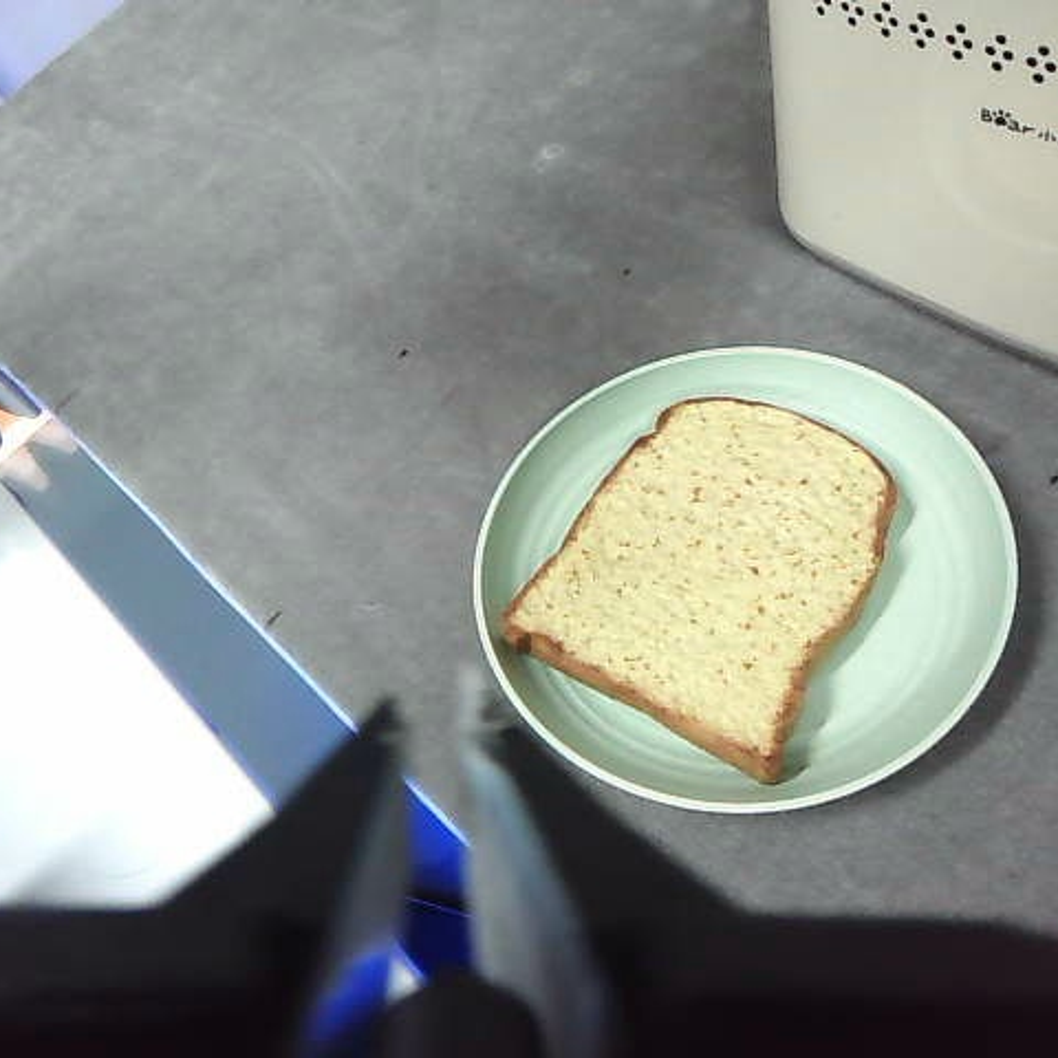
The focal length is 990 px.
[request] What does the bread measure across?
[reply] Probably around 0.109 metres.
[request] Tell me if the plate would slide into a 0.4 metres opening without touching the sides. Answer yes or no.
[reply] yes
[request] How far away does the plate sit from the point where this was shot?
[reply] 0.360 metres, roughly.
